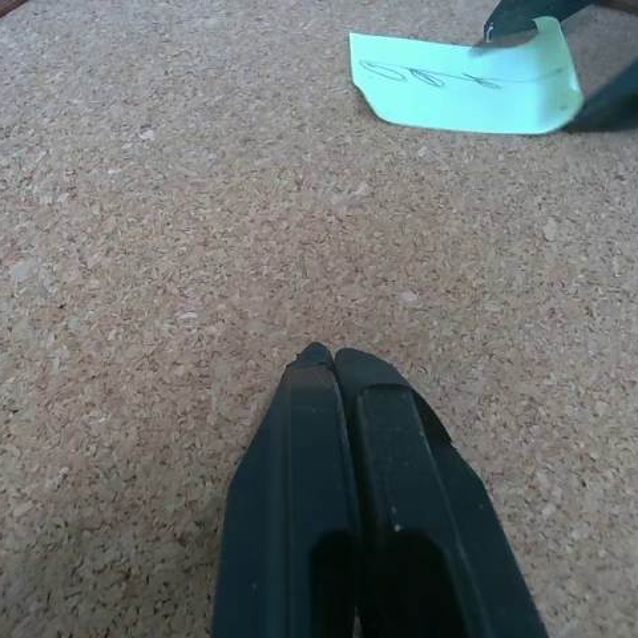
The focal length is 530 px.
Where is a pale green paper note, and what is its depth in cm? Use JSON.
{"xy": [520, 89], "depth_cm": 16.8}
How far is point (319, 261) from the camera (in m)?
0.121
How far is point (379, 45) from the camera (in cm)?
17.6
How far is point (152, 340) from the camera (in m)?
0.107
